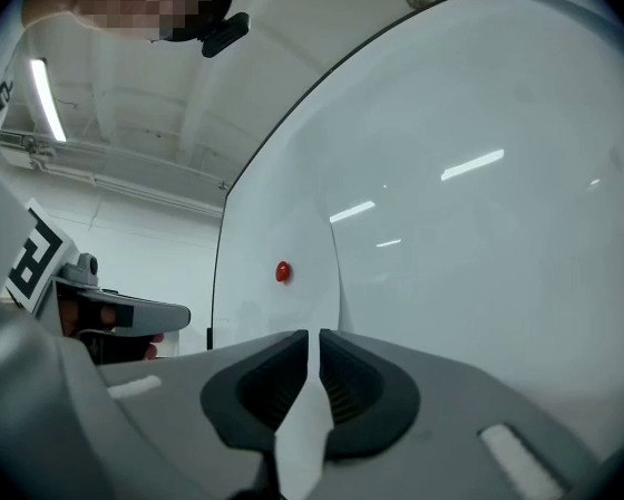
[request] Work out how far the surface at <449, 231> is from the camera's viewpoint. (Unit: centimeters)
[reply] About 10.3 centimeters.
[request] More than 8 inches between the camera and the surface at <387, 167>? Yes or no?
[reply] No.
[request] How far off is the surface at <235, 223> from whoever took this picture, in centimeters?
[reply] About 49.1 centimeters.
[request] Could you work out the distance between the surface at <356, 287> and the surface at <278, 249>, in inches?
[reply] About 6.1 inches.
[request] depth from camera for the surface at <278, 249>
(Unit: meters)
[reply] About 0.270 meters.
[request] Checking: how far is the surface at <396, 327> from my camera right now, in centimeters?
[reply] About 12.2 centimeters.
